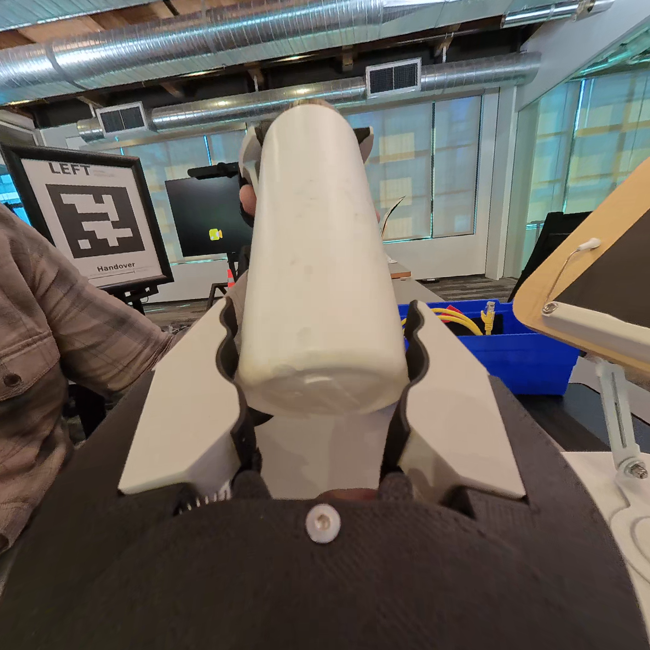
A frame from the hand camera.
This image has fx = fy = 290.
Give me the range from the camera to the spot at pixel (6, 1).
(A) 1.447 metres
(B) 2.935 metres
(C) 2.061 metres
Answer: (C)
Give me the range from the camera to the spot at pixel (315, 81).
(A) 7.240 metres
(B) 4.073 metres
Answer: (B)
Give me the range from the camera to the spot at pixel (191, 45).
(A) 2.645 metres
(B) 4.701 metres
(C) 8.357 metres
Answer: (A)
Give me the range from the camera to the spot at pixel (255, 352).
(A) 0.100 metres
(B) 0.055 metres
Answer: (A)
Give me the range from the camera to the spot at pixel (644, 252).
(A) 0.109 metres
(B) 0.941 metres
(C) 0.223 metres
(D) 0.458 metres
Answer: (C)
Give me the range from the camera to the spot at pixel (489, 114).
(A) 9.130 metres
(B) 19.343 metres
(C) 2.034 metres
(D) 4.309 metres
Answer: (D)
